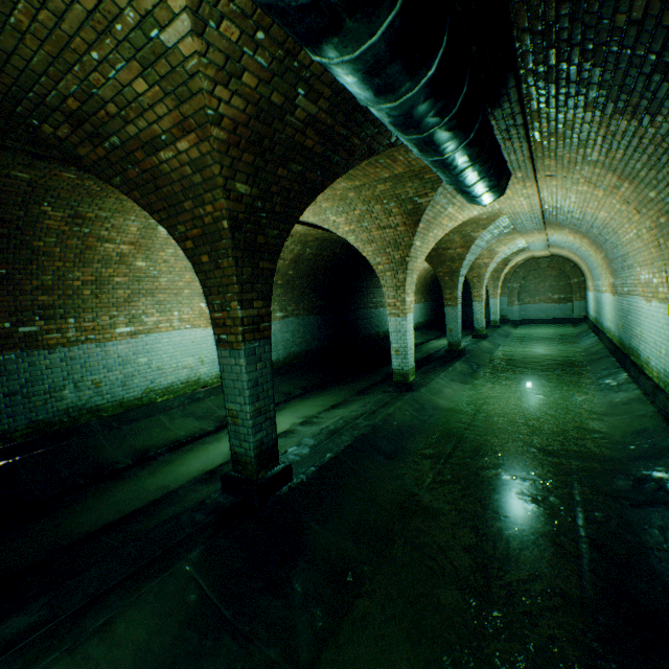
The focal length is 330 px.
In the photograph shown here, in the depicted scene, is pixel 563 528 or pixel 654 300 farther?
pixel 654 300

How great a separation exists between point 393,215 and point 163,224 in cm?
457

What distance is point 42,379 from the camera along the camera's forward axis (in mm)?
6230

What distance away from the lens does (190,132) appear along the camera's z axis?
2.81 meters

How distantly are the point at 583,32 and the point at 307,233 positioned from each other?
7.27 metres

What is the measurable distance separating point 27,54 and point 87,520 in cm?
527

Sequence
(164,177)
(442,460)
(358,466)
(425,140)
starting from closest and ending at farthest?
(425,140) → (164,177) → (358,466) → (442,460)

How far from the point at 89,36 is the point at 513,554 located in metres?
5.73

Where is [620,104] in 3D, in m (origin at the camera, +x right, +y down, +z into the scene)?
(2.89, -2.33, 3.38)

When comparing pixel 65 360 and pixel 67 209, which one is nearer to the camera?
pixel 67 209

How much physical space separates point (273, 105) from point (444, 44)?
5.32 feet

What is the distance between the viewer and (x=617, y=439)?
5.41 m

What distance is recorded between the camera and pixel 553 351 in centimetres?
1422

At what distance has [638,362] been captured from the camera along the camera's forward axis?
793 cm

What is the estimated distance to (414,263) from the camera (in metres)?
7.87

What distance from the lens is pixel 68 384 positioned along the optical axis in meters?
6.56

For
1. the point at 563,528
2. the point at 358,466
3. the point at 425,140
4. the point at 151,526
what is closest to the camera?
the point at 425,140

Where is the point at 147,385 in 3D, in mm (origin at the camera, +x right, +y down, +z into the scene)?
(-4373, 1188, 7840)

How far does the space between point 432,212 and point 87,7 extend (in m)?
5.90

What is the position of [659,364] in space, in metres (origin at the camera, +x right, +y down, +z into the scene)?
(6.10, 0.56, 6.29)

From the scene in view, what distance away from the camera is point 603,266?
11.9 metres

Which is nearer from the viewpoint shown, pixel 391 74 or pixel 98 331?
pixel 391 74

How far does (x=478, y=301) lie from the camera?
16.3 meters
